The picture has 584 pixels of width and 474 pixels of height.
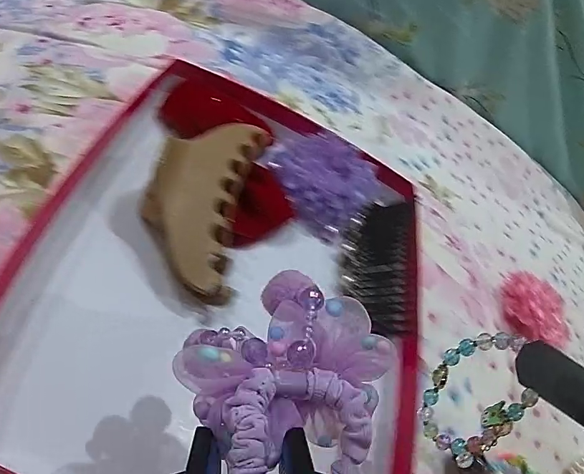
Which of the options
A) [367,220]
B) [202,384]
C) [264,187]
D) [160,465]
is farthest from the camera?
[367,220]

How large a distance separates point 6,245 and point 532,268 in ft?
1.666

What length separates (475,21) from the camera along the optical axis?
1.522 ft

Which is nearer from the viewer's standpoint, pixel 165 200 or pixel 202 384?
pixel 202 384

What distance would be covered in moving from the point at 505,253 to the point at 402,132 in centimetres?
17.5

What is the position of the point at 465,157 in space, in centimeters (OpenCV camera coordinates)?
(21.4, -10.6, 51.5)

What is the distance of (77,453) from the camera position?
0.149m

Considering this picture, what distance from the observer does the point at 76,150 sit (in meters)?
0.243

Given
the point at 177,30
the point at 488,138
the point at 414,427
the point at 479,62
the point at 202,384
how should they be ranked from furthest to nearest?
the point at 488,138 > the point at 479,62 > the point at 177,30 > the point at 414,427 > the point at 202,384

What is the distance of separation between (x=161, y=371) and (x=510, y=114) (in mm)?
567

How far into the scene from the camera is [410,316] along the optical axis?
261 mm

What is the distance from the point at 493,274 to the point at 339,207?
0.232 m

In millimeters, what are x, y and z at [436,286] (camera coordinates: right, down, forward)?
(114, 35, 333)

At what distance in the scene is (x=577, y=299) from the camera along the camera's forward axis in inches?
18.78

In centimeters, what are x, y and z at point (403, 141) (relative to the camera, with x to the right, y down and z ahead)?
(11.8, -10.4, 45.6)

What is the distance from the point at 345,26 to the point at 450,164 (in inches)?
7.72

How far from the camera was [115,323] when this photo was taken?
0.631ft

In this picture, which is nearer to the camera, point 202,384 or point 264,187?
point 202,384

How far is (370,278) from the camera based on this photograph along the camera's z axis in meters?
0.274

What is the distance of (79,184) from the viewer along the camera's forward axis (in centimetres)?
22.6

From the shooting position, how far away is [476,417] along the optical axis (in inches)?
11.20

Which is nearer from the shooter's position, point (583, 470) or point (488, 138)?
point (583, 470)

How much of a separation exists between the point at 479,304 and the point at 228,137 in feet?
0.844
